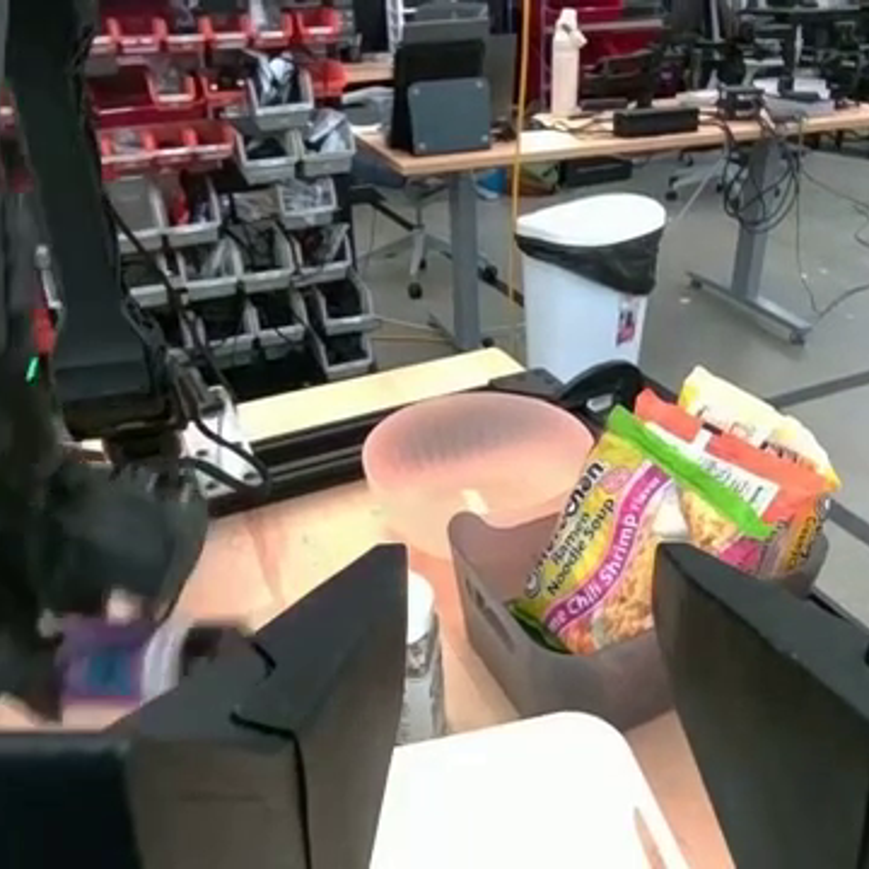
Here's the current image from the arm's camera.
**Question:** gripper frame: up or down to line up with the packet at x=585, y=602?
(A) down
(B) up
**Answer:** A

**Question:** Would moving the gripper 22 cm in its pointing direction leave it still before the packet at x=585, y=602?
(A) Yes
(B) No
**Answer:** A

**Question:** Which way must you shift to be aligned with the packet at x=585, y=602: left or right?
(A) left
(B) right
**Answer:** B

